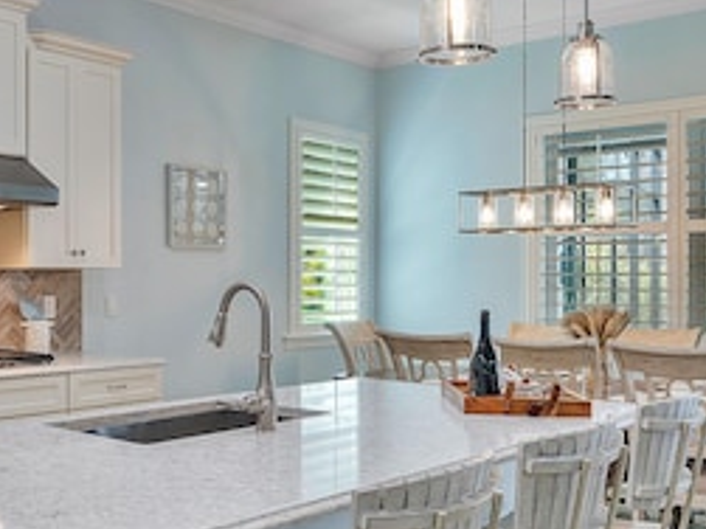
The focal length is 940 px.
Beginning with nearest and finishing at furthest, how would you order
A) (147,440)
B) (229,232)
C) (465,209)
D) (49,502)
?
(49,502), (147,440), (229,232), (465,209)

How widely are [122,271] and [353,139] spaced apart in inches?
96.1

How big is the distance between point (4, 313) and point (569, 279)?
3685 mm

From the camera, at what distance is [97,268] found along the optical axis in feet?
15.3

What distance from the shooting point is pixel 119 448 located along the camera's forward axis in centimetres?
204

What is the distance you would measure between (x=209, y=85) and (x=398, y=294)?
223 cm

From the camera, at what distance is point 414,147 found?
6986mm

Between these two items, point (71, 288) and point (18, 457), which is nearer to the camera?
point (18, 457)

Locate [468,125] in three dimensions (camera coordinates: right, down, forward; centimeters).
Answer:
(74, -95, 676)

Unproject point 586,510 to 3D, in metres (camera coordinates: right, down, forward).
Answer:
(0.51, 0.56, 2.27)

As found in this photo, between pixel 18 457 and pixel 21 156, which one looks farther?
pixel 21 156

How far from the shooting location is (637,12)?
244 inches

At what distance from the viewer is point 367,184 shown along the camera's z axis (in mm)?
7023

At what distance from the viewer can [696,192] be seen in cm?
603

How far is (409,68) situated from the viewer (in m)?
7.02

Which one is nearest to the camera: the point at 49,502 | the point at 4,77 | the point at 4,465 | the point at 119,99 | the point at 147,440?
the point at 49,502

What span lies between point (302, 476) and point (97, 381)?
2468 mm

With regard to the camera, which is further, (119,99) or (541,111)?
(541,111)

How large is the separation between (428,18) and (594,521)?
1359 mm

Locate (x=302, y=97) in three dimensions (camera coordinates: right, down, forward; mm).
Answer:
(-363, -1125, 6390)

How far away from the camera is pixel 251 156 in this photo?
5.94 metres

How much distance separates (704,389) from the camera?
14.5 feet

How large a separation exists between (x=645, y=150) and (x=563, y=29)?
3.04 ft
